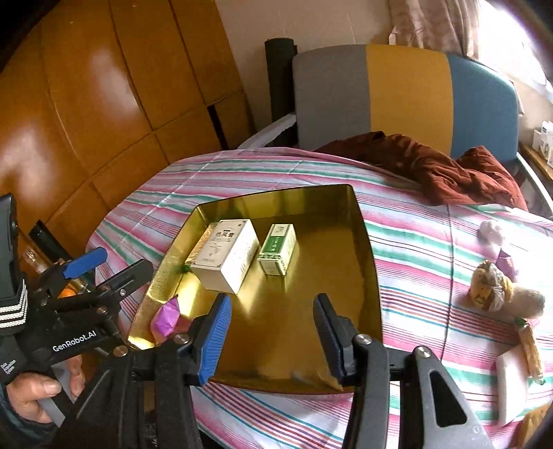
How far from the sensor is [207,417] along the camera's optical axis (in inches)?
6.48

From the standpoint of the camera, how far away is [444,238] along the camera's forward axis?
248 mm

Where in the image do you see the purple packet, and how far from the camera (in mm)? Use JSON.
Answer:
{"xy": [166, 318], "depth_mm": 229}

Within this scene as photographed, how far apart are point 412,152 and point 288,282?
1.158 feet

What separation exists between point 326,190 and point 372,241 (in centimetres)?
10.4

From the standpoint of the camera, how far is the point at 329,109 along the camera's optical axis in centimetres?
81.9

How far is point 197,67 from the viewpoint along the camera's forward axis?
85.5 cm

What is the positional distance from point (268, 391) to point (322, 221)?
0.859 ft

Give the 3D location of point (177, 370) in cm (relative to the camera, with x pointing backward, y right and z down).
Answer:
(-5.9, -3.3, 4.5)

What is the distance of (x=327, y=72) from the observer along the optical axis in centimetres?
71.5

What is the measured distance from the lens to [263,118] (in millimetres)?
1333

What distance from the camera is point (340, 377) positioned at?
0.064 m

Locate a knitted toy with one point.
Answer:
(491, 287)

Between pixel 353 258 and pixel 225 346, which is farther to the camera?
pixel 353 258

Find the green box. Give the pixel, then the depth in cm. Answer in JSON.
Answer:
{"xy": [278, 249], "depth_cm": 27.3}

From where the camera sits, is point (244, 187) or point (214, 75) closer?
point (244, 187)

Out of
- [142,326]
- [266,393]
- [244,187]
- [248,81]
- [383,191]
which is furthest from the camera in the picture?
[248,81]

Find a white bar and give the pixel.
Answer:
(512, 383)

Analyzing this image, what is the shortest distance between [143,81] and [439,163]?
3.821 feet

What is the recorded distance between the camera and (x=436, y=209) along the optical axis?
291mm

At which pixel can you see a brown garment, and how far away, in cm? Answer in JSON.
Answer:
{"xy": [432, 166], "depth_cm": 29.1}

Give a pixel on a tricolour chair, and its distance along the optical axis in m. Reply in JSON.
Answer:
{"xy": [380, 93], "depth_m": 0.641}

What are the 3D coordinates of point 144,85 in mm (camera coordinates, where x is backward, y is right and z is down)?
(-666, -600, -742)
